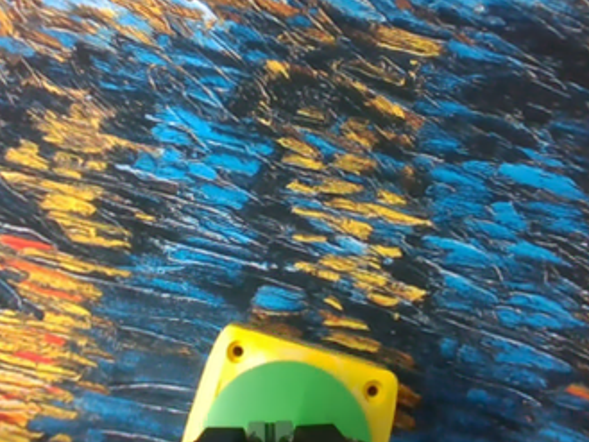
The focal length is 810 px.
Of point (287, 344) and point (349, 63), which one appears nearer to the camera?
point (287, 344)

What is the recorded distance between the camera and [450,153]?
14.90 inches

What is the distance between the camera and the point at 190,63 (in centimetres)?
38.0

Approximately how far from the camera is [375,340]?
1.207ft

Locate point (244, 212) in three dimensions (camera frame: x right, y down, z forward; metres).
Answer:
(-0.023, -0.004, 0.373)

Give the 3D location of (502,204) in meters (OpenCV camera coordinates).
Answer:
(0.096, -0.007, 0.376)

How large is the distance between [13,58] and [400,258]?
20.4 cm

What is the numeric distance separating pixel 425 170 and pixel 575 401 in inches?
4.88

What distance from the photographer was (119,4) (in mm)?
383

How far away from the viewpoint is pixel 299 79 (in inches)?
14.99

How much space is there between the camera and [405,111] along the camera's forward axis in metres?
0.380

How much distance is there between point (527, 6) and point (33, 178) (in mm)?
247

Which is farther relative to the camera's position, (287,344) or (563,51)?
(563,51)

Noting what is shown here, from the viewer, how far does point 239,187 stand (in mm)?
374

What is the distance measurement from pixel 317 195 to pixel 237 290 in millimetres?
57

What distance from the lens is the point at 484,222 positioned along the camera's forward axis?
1.231 feet

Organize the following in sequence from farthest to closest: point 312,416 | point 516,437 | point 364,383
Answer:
point 516,437 > point 364,383 > point 312,416

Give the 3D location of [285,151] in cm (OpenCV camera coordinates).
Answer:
(-0.4, -3.3, 37.7)

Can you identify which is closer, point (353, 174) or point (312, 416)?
point (312, 416)

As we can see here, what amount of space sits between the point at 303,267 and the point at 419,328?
0.060 meters

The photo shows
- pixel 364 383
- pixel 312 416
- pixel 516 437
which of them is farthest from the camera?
pixel 516 437

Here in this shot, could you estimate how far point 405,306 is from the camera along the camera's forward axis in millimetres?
370

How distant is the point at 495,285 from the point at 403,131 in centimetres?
8.3
